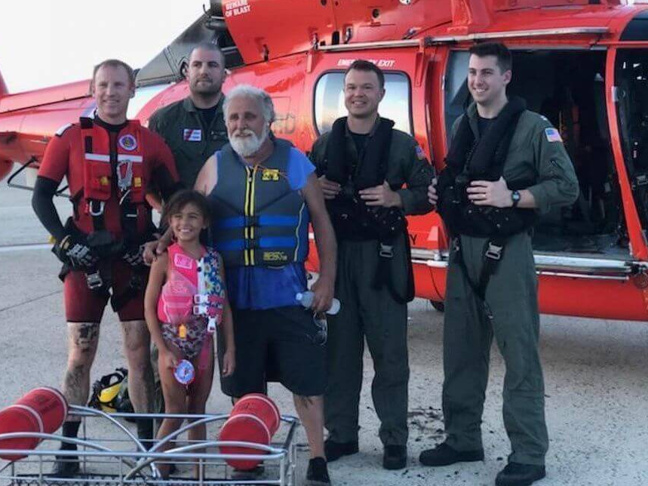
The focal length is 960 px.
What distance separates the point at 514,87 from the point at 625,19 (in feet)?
4.66

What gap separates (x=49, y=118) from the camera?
28.8ft

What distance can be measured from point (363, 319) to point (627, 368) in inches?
98.0

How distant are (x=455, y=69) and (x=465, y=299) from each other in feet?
6.82

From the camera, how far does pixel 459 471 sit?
4419 millimetres

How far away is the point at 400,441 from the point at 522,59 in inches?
131

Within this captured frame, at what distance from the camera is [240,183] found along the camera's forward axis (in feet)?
13.1

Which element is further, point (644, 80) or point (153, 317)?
point (644, 80)

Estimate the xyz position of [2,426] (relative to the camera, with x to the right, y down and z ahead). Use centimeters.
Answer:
(-113, 65, 338)

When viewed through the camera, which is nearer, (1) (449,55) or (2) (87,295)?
(2) (87,295)

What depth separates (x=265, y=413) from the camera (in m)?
3.49

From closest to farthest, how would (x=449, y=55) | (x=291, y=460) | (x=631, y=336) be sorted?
(x=291, y=460)
(x=449, y=55)
(x=631, y=336)

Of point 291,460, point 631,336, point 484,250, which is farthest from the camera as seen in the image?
point 631,336

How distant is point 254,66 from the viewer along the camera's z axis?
7.15 meters

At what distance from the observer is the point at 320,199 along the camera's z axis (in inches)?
161

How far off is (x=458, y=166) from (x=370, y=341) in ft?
2.98

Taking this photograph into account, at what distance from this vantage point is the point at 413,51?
19.9 feet

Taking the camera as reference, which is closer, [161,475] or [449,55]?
[161,475]

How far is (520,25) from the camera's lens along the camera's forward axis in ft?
19.2

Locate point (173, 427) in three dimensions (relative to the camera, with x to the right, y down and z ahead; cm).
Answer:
(-63, 77, 404)

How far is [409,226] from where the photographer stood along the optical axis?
601 cm

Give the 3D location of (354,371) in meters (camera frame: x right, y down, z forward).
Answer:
(0.15, 0.60, 4.54)

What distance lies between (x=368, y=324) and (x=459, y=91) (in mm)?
2052
